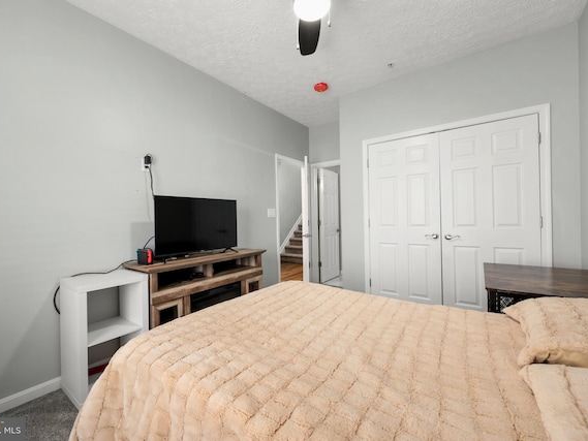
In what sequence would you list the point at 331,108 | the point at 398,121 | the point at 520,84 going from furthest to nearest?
1. the point at 331,108
2. the point at 398,121
3. the point at 520,84

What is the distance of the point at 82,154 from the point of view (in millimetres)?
1947

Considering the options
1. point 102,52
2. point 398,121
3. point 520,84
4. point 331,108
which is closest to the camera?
point 102,52

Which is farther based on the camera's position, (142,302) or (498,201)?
(498,201)

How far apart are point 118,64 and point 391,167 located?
2.94m

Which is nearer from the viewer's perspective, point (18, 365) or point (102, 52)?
point (18, 365)

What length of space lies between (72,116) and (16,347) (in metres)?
1.64

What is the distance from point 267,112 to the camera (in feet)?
12.4

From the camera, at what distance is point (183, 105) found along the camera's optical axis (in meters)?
2.70

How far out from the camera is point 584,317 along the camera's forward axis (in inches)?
39.3

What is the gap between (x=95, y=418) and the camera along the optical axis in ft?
3.29

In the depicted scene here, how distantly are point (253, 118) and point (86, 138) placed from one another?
2.05 m

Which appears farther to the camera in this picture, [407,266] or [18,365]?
[407,266]

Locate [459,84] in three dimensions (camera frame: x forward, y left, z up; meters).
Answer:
(2.82, -1.72, 1.42)

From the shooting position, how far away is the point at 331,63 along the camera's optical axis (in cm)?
277

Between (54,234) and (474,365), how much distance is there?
2534 mm

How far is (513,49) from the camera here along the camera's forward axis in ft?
8.40

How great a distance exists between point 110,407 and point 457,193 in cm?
322

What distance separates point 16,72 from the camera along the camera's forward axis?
5.45ft

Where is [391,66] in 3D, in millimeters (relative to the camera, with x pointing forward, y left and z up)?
(2886, -1042, 1662)

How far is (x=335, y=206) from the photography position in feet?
16.9

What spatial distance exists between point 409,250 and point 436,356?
2264 mm

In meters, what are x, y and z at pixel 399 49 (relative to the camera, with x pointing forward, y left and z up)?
(2.58, -1.01, 1.66)
